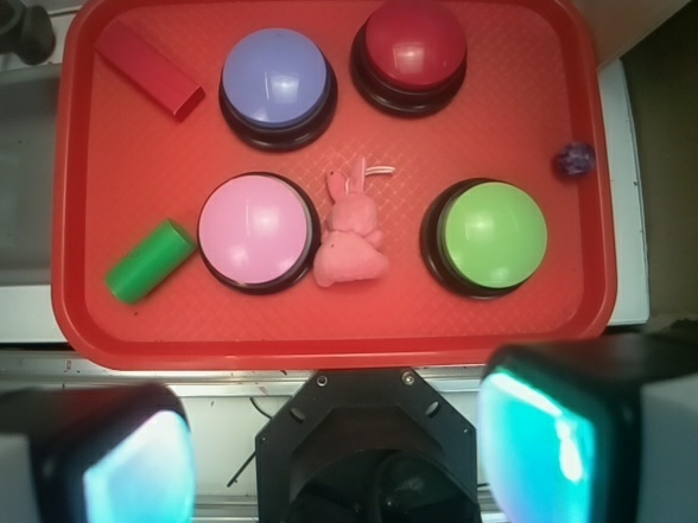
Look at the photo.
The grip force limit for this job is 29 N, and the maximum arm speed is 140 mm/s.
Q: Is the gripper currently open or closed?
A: The gripper is open.
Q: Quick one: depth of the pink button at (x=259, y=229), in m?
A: 0.247 m
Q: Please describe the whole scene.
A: A red tray holds four round push buttons with dark bases, coloured blue-purple, red, pink and green. A pink rabbit figure, a green cylinder, a red block-like object and a small dark purple ball also lie on the tray. Parts of the gripper are visible along the bottom of the view.
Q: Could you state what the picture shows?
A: The picture shows a robot gripper's view of a red tray holding several coloured push buttons, a pink rabbit figure and a few other small objects.
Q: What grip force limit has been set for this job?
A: The grip force limit is 29 N.
